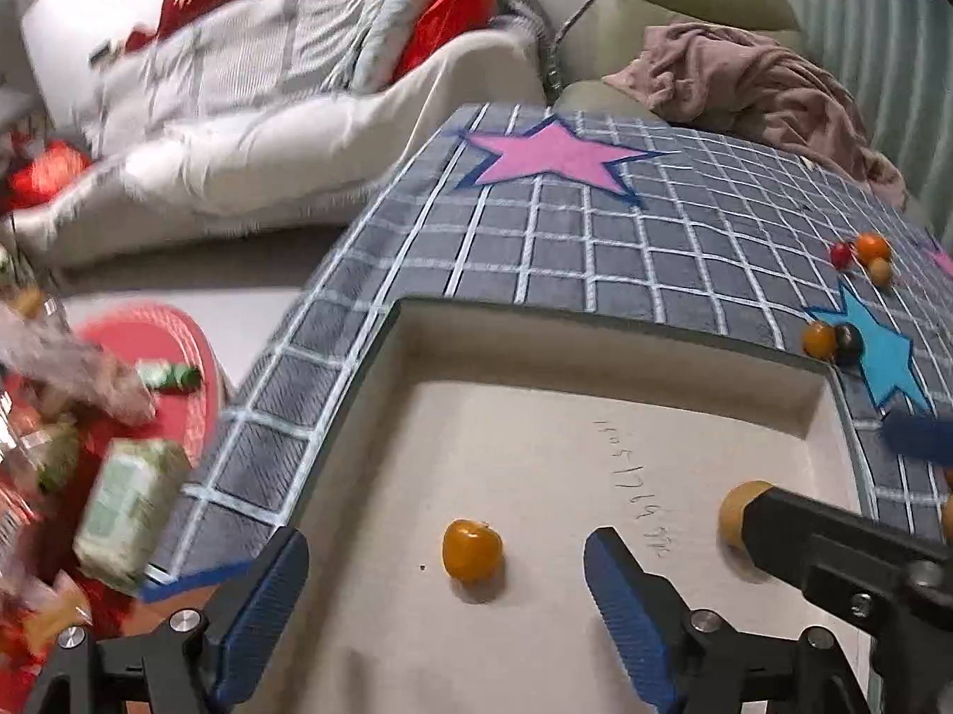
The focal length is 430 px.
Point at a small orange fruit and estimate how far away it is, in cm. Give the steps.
Position in the image: (473, 550)
Opposite edges: (441, 553), (503, 553)
Span in pixels = 503 − 441 = 62 px
Actual span ≈ 2.0 cm
Depth = focal length × actual span / span in pixels = 430 × 2.0 / 62 = 13.9 cm
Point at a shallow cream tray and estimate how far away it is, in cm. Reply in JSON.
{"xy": [582, 366], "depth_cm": 18.3}
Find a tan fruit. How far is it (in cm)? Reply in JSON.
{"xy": [737, 510], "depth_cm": 12.5}
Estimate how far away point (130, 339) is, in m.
0.578
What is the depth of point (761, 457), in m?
0.154
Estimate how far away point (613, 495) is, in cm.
15.4
